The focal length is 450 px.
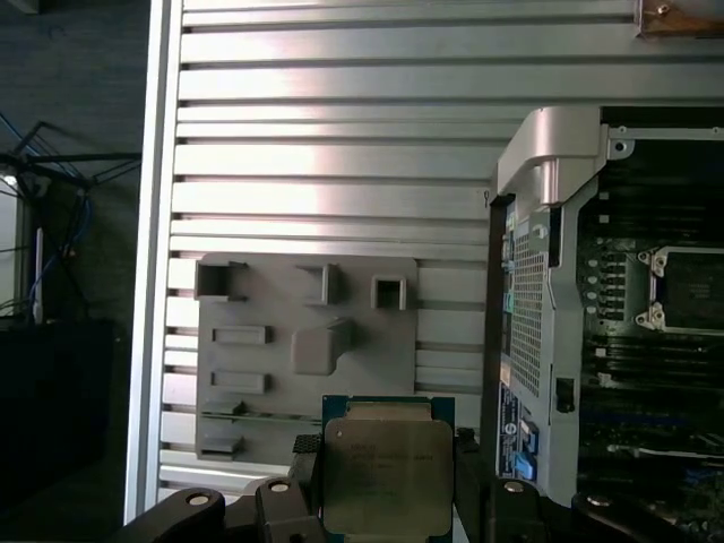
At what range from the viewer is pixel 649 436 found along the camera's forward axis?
349 millimetres

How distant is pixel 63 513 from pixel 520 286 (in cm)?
164.3

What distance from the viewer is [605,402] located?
15.33 inches

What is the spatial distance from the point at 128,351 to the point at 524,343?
53.00 inches

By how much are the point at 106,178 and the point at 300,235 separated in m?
1.13

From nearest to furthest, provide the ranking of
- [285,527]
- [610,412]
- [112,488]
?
[285,527] → [610,412] → [112,488]

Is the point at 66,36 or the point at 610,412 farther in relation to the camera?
the point at 66,36

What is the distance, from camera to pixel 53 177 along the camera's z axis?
1.17 metres

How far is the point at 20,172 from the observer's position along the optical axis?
1057 mm

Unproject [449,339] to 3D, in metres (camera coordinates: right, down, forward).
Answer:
(0.086, 0.061, 0.431)

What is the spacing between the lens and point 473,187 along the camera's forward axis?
432 mm

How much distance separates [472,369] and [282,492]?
348 millimetres

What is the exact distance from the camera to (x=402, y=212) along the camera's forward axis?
0.44 metres

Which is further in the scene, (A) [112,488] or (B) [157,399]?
(A) [112,488]

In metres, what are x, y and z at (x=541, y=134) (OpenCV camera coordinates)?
(0.107, -0.084, 0.264)

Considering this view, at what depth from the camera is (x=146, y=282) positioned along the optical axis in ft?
1.54

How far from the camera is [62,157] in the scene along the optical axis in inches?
43.38
